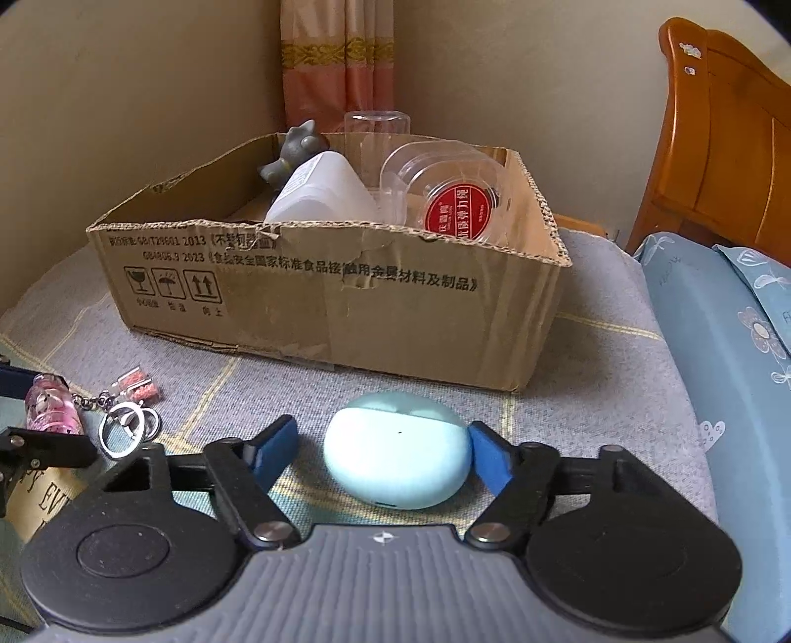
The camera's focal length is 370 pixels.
Is the width of the mint-green oval case above 0.1m?
No.
